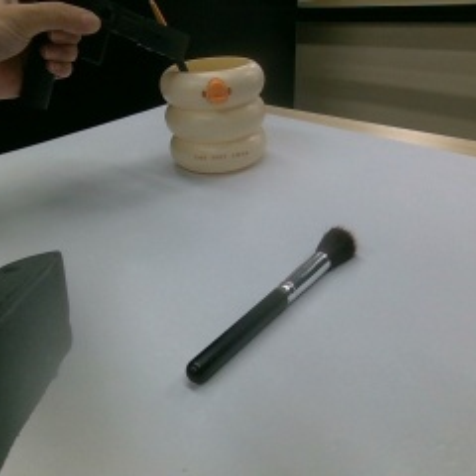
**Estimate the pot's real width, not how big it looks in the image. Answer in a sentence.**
To grasp the pot, the gripper must open about 0.097 meters.

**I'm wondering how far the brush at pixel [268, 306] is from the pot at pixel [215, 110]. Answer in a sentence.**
Going straight from the pot to the brush covers 0.222 meters.

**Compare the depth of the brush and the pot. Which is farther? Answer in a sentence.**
Of the two, the brush and the pot, the farther is the pot.

